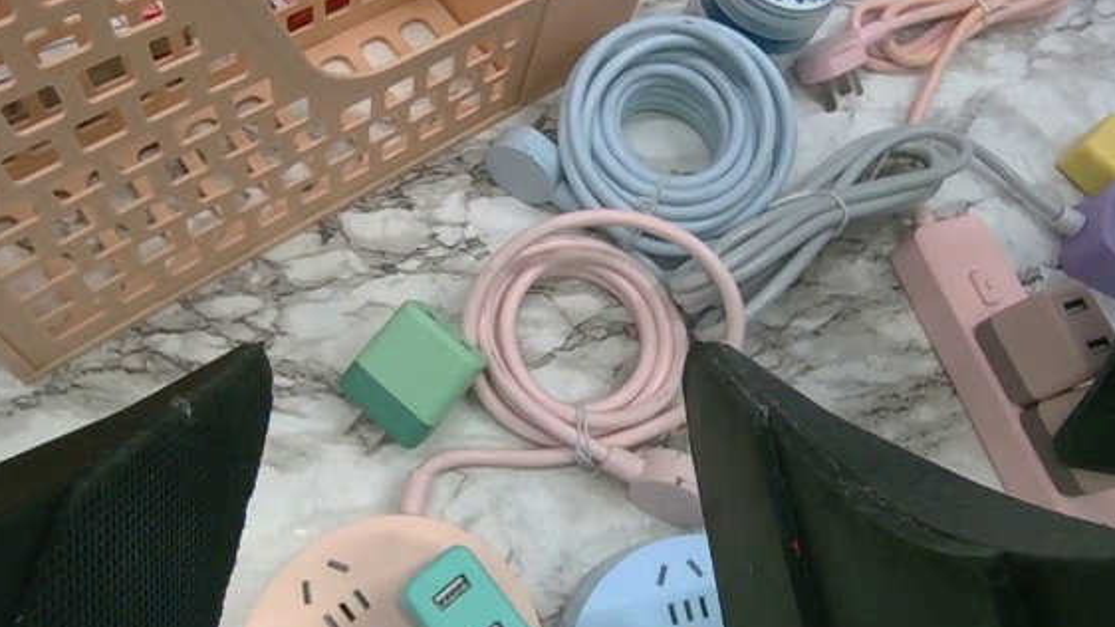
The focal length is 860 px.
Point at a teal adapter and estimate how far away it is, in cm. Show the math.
Location: (415, 368)
Endpoints: (373, 418), (453, 325)
Apparent size = sqrt((453 - 373)**2 + (418 - 325)**2) = 123 px
Real size ~ 4.8 cm
Distance = focal length * real size / apparent size = 860 * 4.8 / 123 = 33.6 cm
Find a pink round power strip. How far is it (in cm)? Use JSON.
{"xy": [352, 622], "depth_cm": 29.9}
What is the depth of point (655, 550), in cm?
32.8
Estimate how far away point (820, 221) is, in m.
0.38
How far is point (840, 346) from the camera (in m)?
0.41
